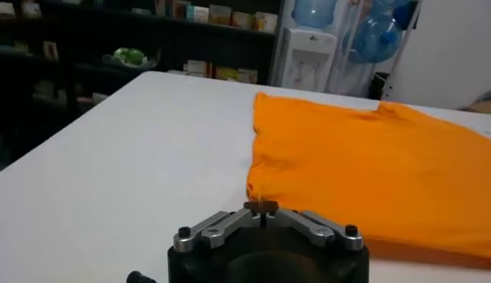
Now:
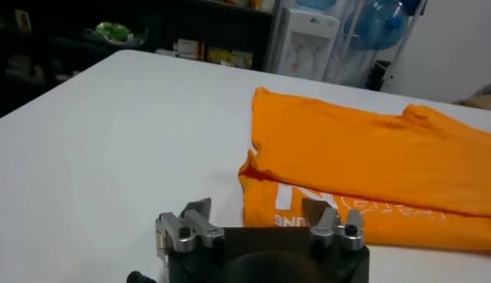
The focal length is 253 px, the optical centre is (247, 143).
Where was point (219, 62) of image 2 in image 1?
[227, 79]
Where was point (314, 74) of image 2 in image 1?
[316, 87]
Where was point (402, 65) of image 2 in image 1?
[401, 76]
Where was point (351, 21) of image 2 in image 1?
[348, 38]
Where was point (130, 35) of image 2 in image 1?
[145, 59]
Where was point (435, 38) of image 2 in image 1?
[431, 50]
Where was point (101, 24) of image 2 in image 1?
[119, 50]
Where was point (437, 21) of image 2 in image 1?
[432, 33]
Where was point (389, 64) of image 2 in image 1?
[387, 75]
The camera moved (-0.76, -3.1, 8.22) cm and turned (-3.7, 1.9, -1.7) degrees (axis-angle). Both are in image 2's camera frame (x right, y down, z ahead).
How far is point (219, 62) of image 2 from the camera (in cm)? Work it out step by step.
In image 1: (227, 79)
Lens distortion: small
Without the rotation = (227, 79) rotated by (3.7, -1.9, 1.7) degrees = (220, 60)
Disparity in y = 60 - 62 = -2 px, too small to triangulate
Estimated depth ≈ 172.2 cm
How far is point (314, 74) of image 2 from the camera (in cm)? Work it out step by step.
In image 1: (316, 87)
Lens distortion: small
Without the rotation = (316, 87) rotated by (3.7, -1.9, 1.7) degrees = (310, 72)
Disparity in x = 310 - 314 = -4 px, too small to triangulate
Estimated depth ≈ 159.5 cm
